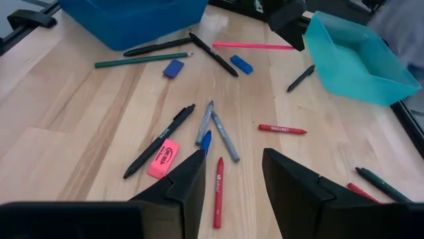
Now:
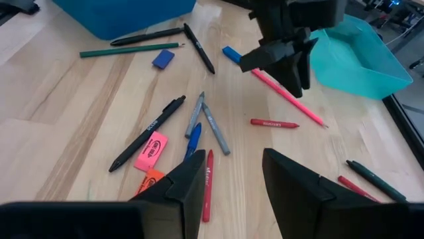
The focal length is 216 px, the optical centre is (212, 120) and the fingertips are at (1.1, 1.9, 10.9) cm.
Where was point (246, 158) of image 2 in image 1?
[255, 164]
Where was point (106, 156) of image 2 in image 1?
[120, 163]
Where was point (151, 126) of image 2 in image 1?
[163, 134]
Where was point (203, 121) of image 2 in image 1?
[212, 128]
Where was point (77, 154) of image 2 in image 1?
[93, 161]
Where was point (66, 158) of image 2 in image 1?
[83, 165]
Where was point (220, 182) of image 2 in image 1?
[230, 189]
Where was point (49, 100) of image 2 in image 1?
[66, 110]
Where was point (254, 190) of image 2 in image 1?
[263, 197]
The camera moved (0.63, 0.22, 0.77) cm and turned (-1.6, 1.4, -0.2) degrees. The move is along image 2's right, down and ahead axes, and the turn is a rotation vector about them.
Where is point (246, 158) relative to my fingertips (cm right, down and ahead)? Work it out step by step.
Match in image 1: (255, 164)
Lens distortion: small
Without the rotation = (255, 164) rotated by (1.6, -1.4, 0.2) degrees = (249, 158)
Parallax in x = 249 - 246 = 3 px, too small to triangulate
Depth ≈ 29.2 cm
Right of the camera = (x - centre x) · depth / focal length = (246 - 212) · 29.2 / 216 = 4.6 cm
Down from the camera = (y - centre y) · depth / focal length = (158 - 120) · 29.2 / 216 = 5.1 cm
Offset = (right, down, depth) - fingertips = (4.6, 5.1, 29.2) - (1.1, 1.9, 10.9) = (3.5, 3.2, 18.3) cm
Between the fingers? no
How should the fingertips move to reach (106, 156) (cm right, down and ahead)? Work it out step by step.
Match in image 1: (120, 163)
Lens distortion: small
Without the rotation = (120, 163) rotated by (1.6, -1.4, 0.2) degrees = (114, 157)
Parallax in x = 114 - 106 = 8 px, too small to triangulate
Depth ≈ 24.0 cm
Right of the camera = (x - centre x) · depth / focal length = (106 - 212) · 24.0 / 216 = -11.8 cm
Down from the camera = (y - centre y) · depth / focal length = (156 - 120) · 24.0 / 216 = 4.0 cm
Offset = (right, down, depth) - fingertips = (-11.8, 4.0, 24.0) - (1.1, 1.9, 10.9) = (-12.9, 2.1, 13.1) cm
Between the fingers? no
